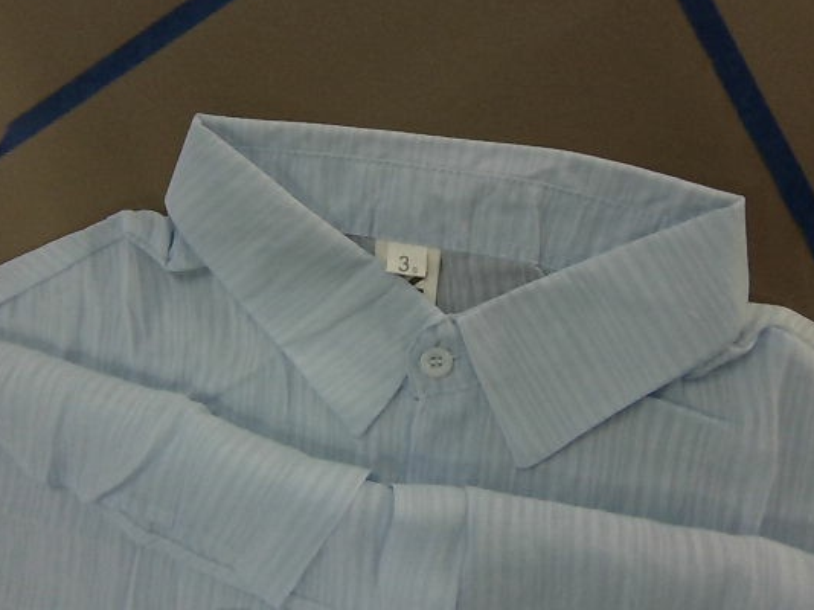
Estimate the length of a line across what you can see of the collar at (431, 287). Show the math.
True span ≈ 19.7 cm
Edges: (186, 240), (728, 344)
Apparent span = sqrt((728 - 186)^2 + (344 - 240)^2) = 552 px
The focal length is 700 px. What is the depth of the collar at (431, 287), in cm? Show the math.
Depth = focal length * true span / apparent span = 700 * 19.7 / 552 = 25.0 cm
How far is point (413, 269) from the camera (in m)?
0.26
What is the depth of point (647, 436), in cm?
24.7
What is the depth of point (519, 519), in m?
0.23
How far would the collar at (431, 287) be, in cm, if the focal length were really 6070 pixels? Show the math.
Depth = focal length * true span / apparent span = 6070 * 19.7 / 552 = 216.6 cm
